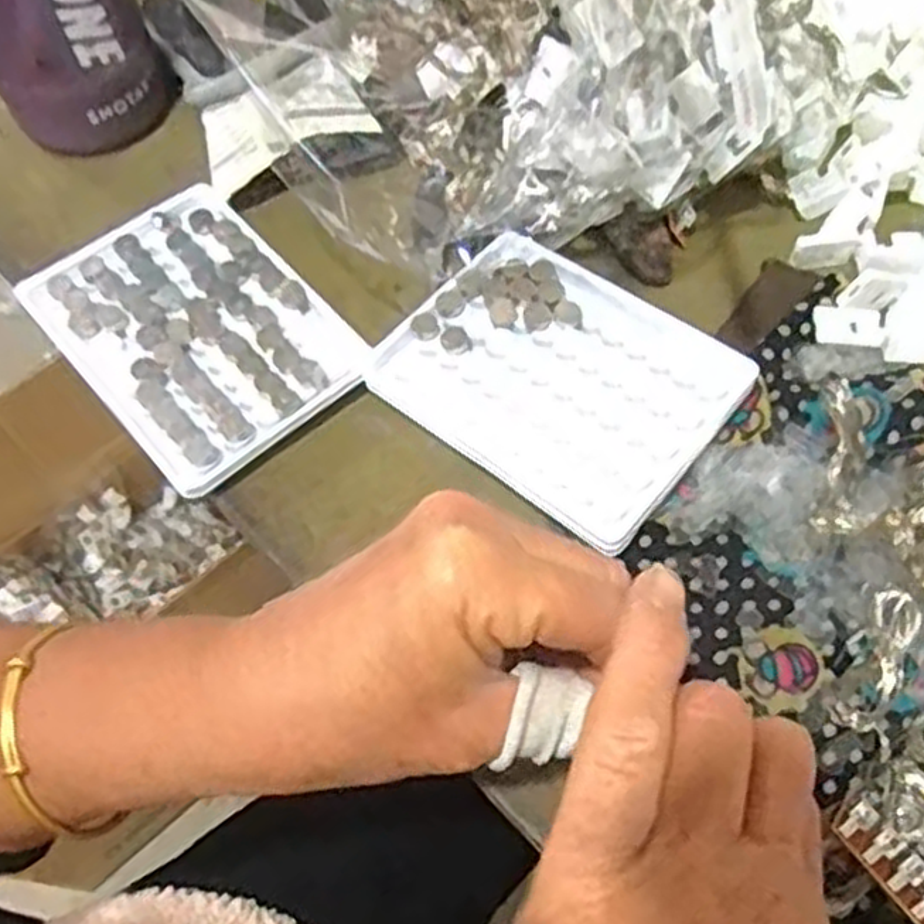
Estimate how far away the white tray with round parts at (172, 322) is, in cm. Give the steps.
Opposite edges: (108, 232), (283, 440)
Real size: about 11.2 cm
Size in pixels = sqrt((283 - 108)^2 + (440 - 232)^2) = 272 px
Focal length: about 950 px
Distance = focal length * real size / size in pixels = 950 * 11.2 / 272 = 39.1 cm
